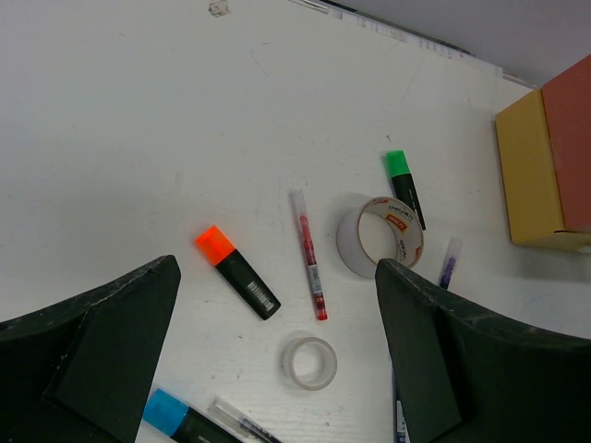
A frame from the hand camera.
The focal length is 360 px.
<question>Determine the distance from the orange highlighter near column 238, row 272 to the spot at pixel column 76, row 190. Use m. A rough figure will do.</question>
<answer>0.17 m</answer>
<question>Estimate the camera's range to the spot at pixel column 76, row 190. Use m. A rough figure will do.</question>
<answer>0.34 m</answer>
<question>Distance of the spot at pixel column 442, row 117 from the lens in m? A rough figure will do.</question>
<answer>0.52 m</answer>
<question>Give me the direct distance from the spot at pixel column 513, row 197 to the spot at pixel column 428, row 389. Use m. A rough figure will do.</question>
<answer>0.49 m</answer>
